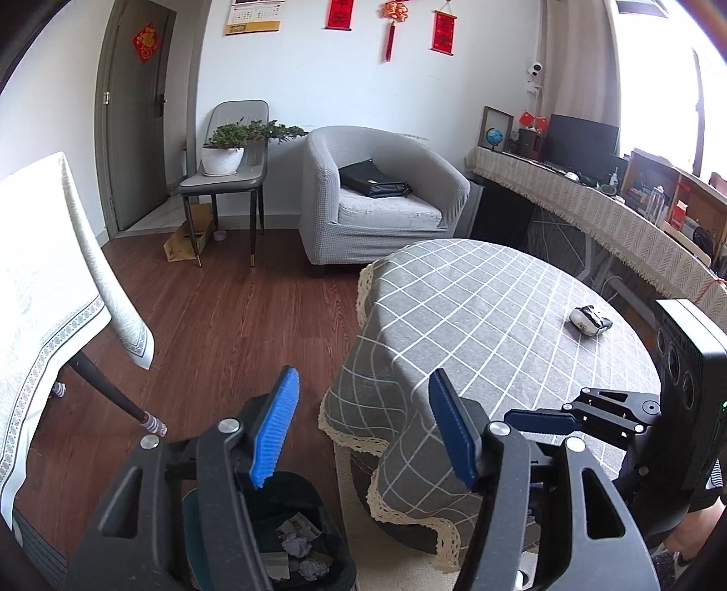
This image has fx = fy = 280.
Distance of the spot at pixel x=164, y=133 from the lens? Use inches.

69 inches

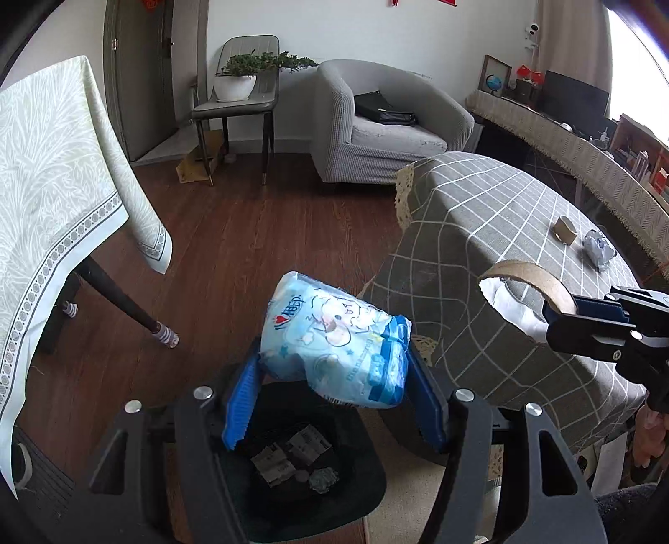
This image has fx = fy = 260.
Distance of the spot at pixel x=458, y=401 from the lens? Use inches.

3 inches

